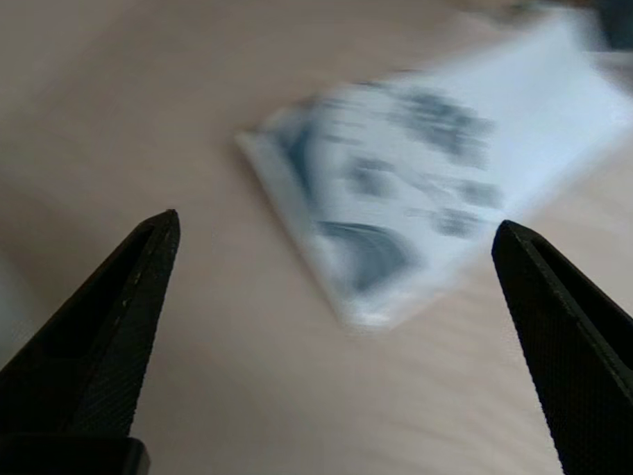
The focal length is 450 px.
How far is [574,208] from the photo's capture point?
10.17 inches

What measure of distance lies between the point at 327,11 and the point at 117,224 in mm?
196

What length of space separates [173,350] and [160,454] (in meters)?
0.036

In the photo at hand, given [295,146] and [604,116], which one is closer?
[295,146]

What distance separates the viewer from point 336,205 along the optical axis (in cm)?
22.2

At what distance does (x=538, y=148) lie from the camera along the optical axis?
0.276m

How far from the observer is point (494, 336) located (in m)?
0.208

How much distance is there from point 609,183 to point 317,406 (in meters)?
0.224

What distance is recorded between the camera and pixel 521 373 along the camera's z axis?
0.661 feet

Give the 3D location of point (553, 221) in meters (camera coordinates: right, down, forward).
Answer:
(0.130, -0.009, 0.252)

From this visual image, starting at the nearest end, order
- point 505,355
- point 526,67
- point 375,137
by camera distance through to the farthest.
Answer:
1. point 505,355
2. point 375,137
3. point 526,67

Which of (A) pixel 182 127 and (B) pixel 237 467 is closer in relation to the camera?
(B) pixel 237 467

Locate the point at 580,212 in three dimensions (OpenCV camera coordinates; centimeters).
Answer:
(14.9, -1.4, 25.8)

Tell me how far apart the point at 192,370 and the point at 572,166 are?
9.65 inches

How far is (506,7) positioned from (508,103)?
9.8 cm

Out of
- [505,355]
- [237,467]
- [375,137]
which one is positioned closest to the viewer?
[237,467]

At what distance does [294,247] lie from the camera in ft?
0.668

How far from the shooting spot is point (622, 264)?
247mm

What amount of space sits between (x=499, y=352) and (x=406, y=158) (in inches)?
4.35

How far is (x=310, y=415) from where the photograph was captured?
0.550 ft

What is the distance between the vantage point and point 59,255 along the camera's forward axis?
17.2 centimetres

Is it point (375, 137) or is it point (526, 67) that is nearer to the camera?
point (375, 137)

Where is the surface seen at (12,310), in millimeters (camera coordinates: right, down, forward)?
(-109, 26, 157)
